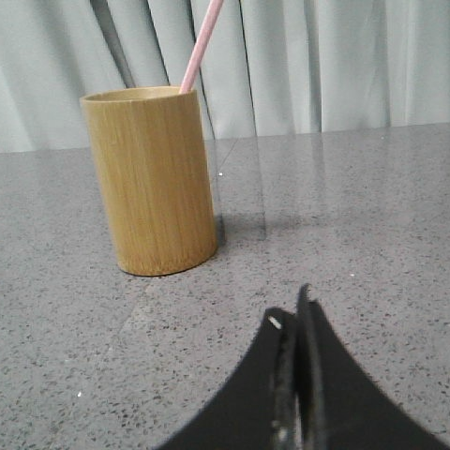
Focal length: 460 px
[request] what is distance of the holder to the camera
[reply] Maybe 0.322 m.
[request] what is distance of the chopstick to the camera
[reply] Maybe 0.322 m.
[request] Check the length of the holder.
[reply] Somewhere around 0.150 m.
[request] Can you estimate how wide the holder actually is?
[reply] Something like 0.077 m.
